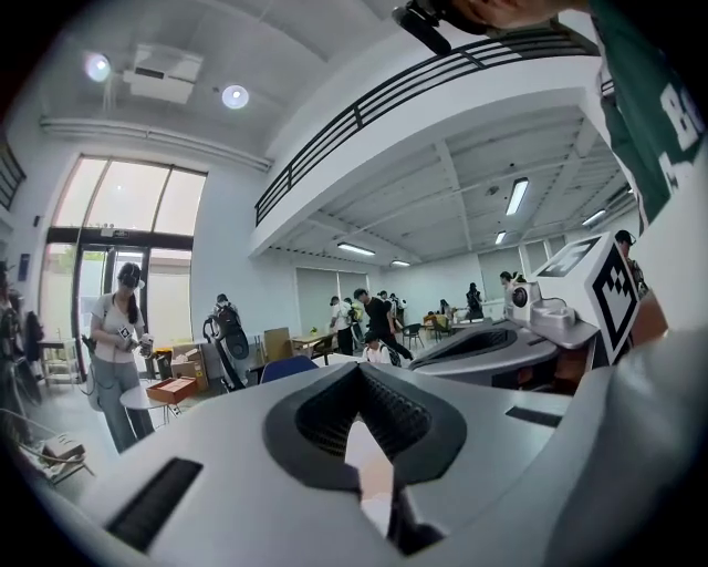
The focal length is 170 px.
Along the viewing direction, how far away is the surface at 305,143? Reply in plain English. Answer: Estimated at 2.43 m.
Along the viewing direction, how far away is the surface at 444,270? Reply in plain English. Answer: Estimated at 4.95 m.
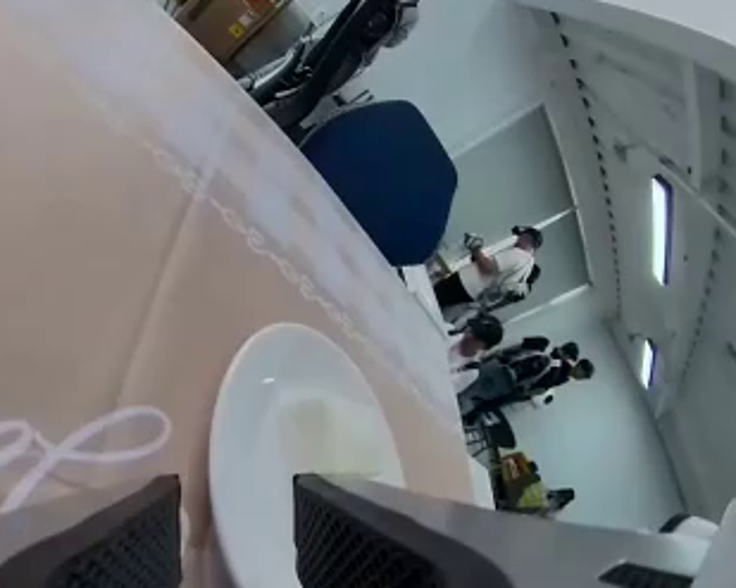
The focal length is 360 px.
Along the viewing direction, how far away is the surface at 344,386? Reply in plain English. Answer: Estimated at 0.21 m.
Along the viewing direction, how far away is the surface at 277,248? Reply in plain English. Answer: Estimated at 0.22 m.
